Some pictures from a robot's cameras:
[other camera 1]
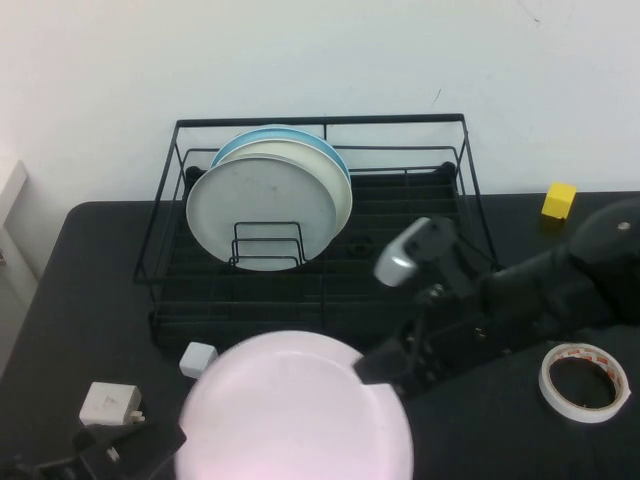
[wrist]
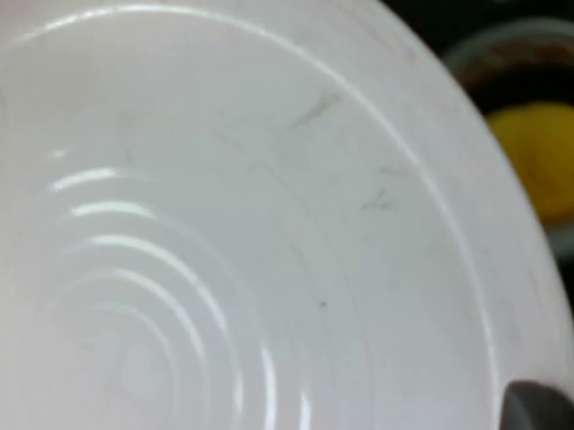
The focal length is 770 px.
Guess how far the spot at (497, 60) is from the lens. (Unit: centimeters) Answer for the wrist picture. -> About 33.0 centimeters from the camera.
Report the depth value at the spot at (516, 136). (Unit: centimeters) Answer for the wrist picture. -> Roughly 30.7 centimeters.
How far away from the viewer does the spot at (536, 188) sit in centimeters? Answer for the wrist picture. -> Somewhere near 29.5 centimeters.
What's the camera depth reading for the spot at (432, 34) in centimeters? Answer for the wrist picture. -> It's about 36.6 centimeters away.
